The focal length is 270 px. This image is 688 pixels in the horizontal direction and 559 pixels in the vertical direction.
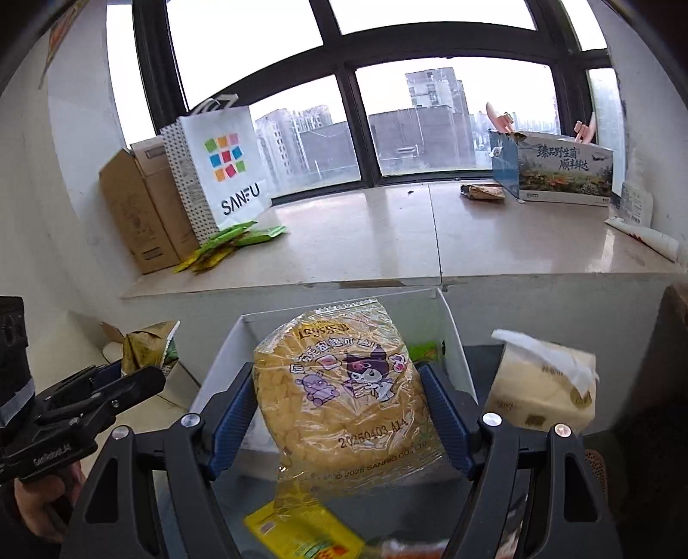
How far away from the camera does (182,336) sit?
604 millimetres

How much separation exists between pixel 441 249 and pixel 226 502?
475mm

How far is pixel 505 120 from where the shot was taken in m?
0.48

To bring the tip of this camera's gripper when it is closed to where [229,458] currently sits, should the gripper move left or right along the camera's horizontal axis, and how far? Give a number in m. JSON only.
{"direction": "left", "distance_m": 0.038}

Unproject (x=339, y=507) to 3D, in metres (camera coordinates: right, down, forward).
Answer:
(0.000, 0.236, 0.230)

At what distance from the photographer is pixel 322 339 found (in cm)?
12.0

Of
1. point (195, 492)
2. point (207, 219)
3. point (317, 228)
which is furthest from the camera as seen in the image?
point (207, 219)

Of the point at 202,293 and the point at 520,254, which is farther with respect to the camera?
the point at 202,293

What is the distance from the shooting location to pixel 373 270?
37.2 cm

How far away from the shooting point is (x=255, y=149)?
2.565 feet

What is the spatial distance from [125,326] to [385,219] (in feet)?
3.15

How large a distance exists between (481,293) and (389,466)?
28.9 cm

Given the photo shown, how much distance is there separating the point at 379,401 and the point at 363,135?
811 millimetres

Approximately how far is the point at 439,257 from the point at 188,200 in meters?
0.67

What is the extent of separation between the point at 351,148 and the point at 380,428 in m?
0.86

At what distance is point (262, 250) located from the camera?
549 mm

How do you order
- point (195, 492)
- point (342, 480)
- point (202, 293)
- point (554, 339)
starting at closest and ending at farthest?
point (195, 492) → point (342, 480) → point (554, 339) → point (202, 293)

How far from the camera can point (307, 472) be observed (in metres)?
0.09

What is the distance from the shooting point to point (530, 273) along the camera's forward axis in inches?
10.86

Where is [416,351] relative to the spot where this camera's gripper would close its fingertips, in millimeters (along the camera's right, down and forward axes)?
(107, 40, 228)

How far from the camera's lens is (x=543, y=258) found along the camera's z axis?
292 millimetres

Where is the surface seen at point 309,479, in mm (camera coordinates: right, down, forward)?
(-12, 71, 85)

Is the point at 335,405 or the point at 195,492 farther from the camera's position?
the point at 335,405

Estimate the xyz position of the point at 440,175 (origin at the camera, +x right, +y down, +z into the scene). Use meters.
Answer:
(0.316, -0.378, 0.716)

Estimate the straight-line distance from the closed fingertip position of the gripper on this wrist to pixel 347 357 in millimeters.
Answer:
21

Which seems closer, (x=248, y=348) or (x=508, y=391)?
(x=508, y=391)

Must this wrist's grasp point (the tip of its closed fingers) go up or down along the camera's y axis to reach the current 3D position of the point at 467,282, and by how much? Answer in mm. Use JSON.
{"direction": "up", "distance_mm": 56}
